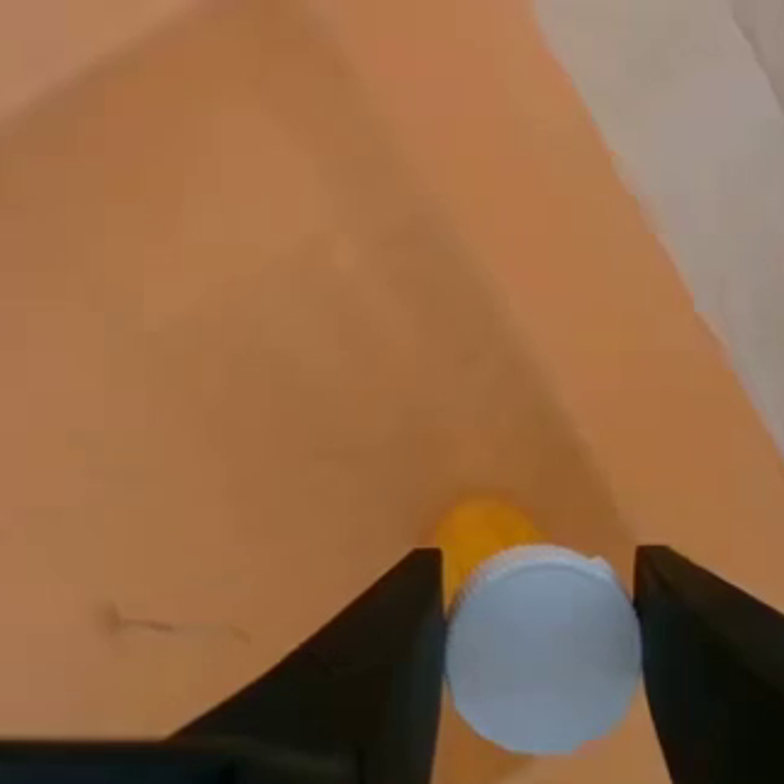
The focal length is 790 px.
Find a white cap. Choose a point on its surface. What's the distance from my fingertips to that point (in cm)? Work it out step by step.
Where the fingertips would meet: at (535, 577), depth: about 10.9 cm
White cap: at (544, 622), depth: about 9.9 cm
Forward = object depth - fingertip depth = 9.9 - 10.9 = -1.0 cm
Right of the fingertips: about 0.0 cm
Down from the fingertips: about 0.4 cm
Straight-line distance = sqrt(forward^2 + right^2 + down^2) = sqrt((-1.0)^2 + 0.0^2 + 0.4^2) = 1.1 cm
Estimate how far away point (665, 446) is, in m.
0.169
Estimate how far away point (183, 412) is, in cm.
15.5
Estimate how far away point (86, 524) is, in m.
0.154
